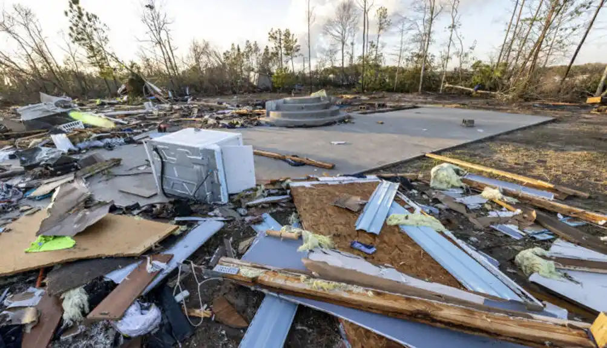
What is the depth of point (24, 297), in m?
2.24
